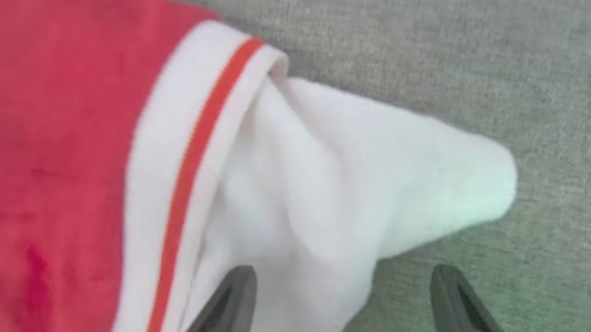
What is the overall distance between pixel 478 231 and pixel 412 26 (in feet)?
0.210

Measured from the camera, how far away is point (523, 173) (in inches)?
4.64

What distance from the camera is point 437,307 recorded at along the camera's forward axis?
0.312 ft

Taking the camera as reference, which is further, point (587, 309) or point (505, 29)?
point (505, 29)

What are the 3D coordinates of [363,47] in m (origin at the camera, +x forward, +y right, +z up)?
(0.134, 0.021, 0.036)

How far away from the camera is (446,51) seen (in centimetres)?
13.0

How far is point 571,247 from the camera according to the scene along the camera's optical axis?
0.111 meters

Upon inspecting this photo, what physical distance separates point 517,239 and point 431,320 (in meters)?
0.032

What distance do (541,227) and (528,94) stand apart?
1.51 inches

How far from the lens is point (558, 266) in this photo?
0.111m

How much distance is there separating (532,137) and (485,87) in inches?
0.78

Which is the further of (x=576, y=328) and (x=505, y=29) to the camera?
(x=505, y=29)

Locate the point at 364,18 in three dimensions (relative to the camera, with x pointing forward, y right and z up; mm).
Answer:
(137, 21, 45)

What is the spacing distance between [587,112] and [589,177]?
19mm

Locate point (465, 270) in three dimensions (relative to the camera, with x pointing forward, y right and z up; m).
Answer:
(0.115, 0.046, -0.029)

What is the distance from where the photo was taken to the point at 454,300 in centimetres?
8.9

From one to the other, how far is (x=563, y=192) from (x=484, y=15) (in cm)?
5.7

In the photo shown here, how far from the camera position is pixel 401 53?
0.132 m

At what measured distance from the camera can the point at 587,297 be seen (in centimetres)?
10.8

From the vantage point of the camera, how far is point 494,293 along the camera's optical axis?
0.112 m
